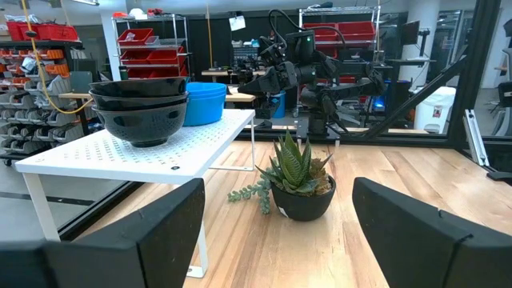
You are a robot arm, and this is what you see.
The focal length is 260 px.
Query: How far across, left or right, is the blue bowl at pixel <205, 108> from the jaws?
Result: left 4.0 in
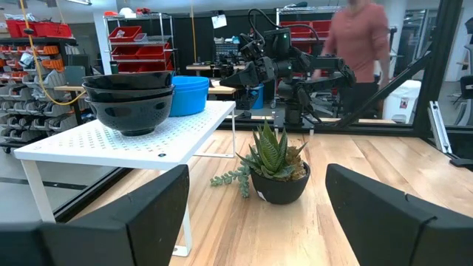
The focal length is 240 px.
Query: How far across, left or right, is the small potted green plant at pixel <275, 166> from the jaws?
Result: right 1.8 in
